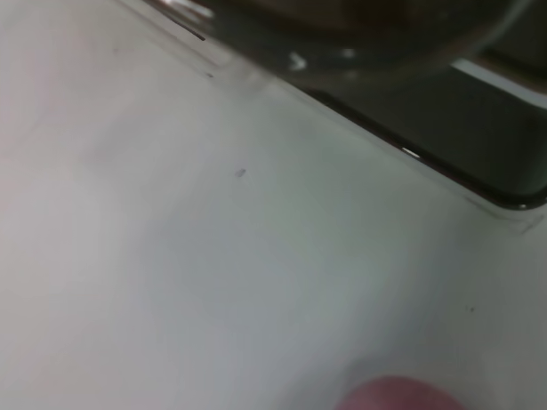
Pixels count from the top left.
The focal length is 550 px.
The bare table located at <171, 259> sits 27.5 centimeters from the camera.
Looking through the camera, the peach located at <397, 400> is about 22.5 centimeters away.
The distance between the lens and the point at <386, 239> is 25.2 centimeters.
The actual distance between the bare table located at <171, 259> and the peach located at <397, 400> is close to 12.3 centimeters.
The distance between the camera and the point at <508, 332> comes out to 22.8 centimeters.
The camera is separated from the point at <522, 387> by 22.0 centimeters.
